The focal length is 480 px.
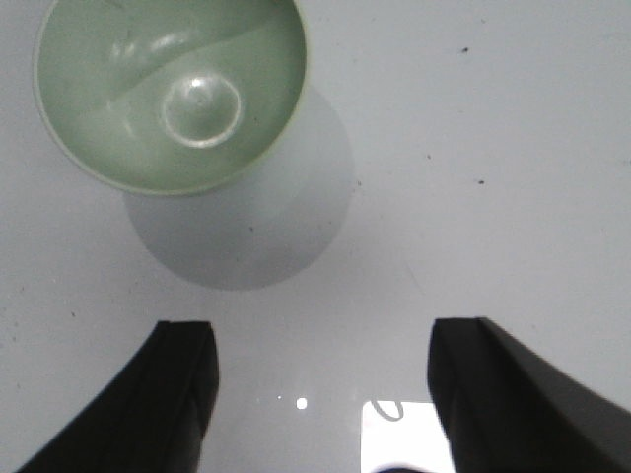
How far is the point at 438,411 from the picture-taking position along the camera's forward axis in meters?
0.11

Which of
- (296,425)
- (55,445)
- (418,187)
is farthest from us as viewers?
(418,187)

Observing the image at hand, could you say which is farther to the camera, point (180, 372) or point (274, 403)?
point (274, 403)

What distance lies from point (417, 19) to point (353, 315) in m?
0.19

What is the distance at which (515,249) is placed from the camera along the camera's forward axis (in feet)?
0.92

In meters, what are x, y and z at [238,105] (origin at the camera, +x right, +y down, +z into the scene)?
(-0.045, -0.073, 0.298)

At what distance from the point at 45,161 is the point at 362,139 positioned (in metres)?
0.19

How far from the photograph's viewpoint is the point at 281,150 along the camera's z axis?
0.961ft

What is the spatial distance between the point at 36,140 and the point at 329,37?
0.19 metres

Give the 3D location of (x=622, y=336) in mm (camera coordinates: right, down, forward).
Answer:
(172, 62, 271)

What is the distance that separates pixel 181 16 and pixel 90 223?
0.448 ft

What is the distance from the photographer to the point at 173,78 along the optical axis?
0.991ft

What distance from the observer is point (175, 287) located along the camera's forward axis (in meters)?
0.28

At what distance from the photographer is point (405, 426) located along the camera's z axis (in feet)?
0.86

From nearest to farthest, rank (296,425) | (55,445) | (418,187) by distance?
(55,445) < (296,425) < (418,187)

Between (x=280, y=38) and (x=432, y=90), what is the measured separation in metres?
0.10

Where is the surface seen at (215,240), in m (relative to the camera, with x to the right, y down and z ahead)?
(-0.057, 0.009, 0.284)

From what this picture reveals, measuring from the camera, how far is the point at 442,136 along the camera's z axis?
292 millimetres

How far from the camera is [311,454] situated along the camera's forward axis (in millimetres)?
263

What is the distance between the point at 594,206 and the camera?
0.930ft

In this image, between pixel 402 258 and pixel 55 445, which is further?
pixel 402 258

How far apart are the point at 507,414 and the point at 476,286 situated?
0.20 metres

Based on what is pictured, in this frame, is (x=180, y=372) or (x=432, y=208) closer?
(x=180, y=372)
